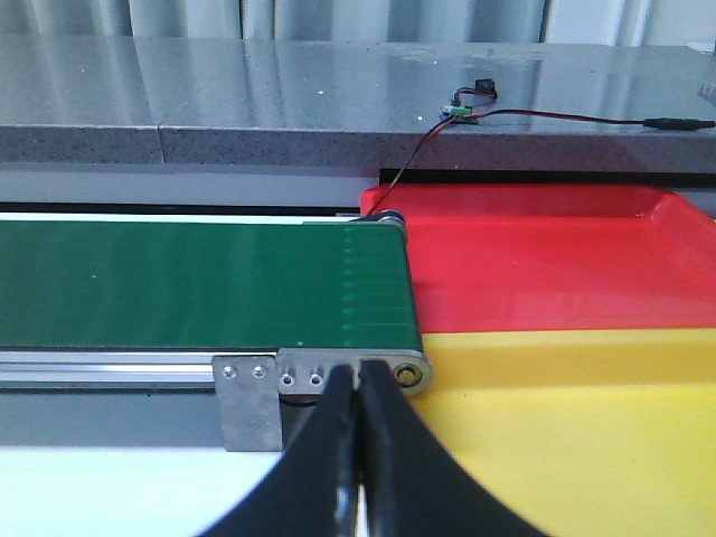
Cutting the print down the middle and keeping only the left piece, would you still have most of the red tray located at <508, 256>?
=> no
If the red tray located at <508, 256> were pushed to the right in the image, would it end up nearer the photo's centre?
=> no
